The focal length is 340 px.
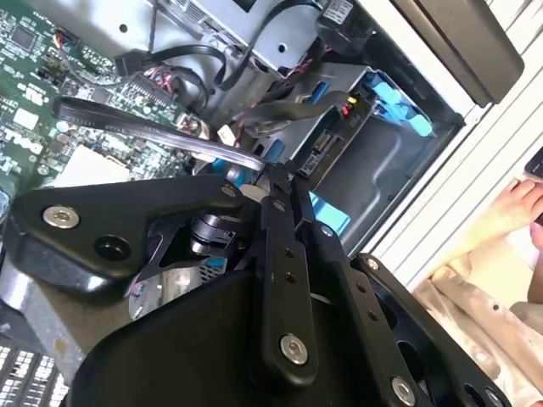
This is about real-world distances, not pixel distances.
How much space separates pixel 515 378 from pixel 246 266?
0.71 metres

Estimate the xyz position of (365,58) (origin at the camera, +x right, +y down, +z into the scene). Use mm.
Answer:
(53, -80, 185)

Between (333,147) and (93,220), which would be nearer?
(93,220)

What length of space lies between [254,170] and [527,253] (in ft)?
2.59

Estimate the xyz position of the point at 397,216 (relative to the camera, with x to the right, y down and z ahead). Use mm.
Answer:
(78, 8, 205)

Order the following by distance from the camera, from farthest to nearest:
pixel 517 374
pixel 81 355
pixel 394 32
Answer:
pixel 517 374, pixel 394 32, pixel 81 355

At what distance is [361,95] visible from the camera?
0.18 metres

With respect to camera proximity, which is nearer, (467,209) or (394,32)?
(394,32)

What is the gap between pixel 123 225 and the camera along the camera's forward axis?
0.07m

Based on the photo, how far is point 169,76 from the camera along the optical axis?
26.4 cm

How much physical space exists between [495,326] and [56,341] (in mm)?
820

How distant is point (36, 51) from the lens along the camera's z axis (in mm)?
240

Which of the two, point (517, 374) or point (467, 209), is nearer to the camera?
point (467, 209)

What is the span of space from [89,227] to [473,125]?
7.96 inches

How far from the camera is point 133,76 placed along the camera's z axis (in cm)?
26.1

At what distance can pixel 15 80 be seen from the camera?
0.24 meters

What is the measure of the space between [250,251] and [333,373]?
40 millimetres

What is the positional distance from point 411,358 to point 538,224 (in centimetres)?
69.7

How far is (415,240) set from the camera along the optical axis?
45.8cm

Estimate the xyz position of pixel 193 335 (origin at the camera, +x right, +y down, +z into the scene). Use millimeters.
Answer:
(-15, 26, 65)

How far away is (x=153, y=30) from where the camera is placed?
24.4 cm

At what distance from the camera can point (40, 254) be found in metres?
0.06

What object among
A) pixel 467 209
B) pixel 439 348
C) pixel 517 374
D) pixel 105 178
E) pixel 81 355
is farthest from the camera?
pixel 517 374
